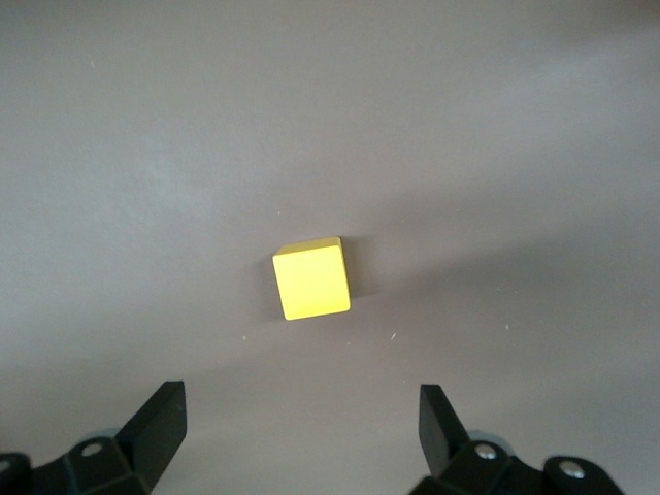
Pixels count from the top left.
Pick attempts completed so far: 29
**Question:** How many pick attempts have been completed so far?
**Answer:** 29 pick attempts have been completed so far.

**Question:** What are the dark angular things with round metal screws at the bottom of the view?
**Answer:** Gripper fingers

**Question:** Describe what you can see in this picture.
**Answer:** A single yellow block sits near the middle of a plain grey surface, with soft shadows beside it. Two black gripper fingers with visible screws reach in from the bottom corners. A few tiny pale specks are scattered on the surface.

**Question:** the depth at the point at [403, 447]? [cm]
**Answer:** 36.5 centimetres.

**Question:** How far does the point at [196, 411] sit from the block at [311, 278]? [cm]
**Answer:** 18.3 centimetres.

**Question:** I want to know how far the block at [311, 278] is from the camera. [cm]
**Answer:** 29.0 centimetres.

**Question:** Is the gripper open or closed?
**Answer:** Open

